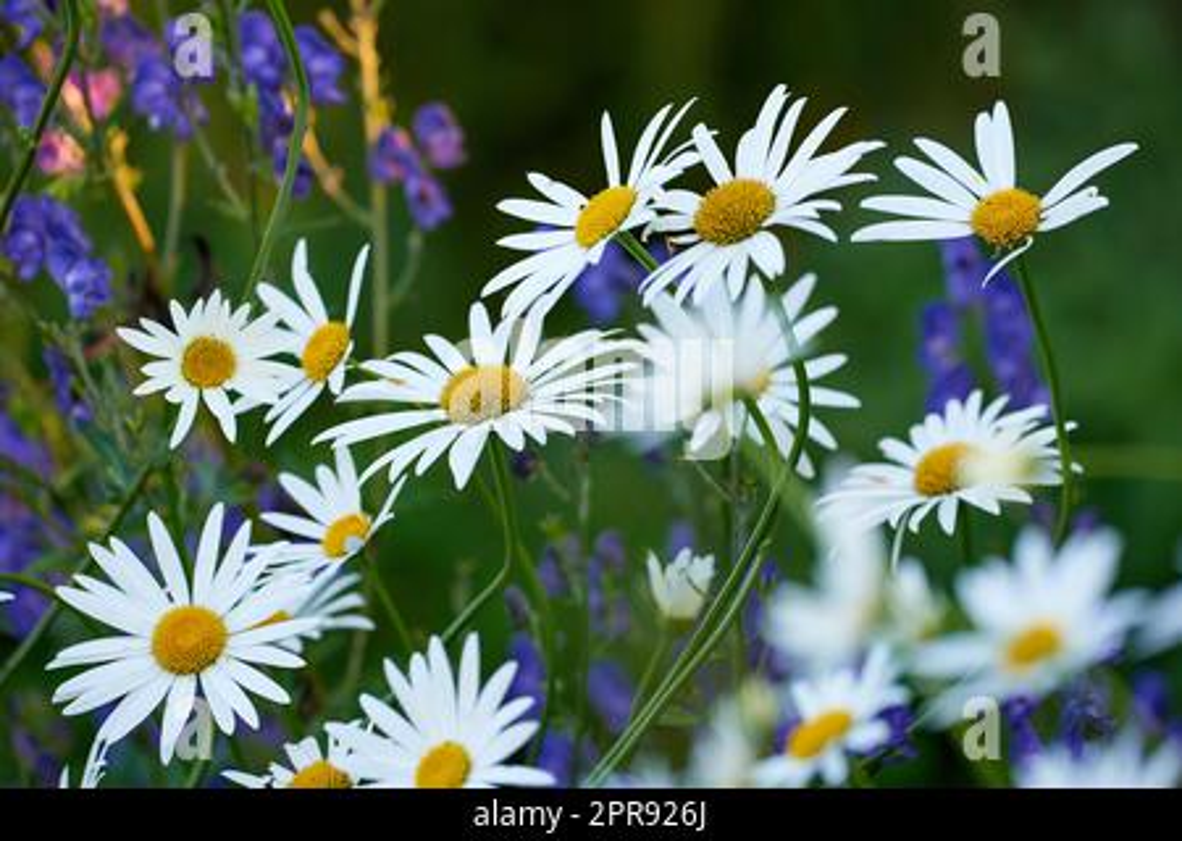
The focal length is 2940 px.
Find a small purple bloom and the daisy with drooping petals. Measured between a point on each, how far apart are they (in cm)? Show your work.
Small purple bloom: at (321, 67), depth ≈ 76.0 cm
Daisy with drooping petals: at (484, 392), depth ≈ 58.2 cm
Difference across the image ≈ 9.8 cm
Depth difference = 76.0 − 58.2 = 17.8 cm
Distance = √(difference across the image² + depth difference²) = √(9.8² + 17.8²) = 20.3 cm
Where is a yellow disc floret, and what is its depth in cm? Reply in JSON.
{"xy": [481, 392], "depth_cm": 58.3}
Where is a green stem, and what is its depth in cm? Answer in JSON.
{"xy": [1054, 398], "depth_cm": 56.2}
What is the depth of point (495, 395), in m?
0.581
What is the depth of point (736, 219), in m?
0.574
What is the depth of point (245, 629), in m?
0.578
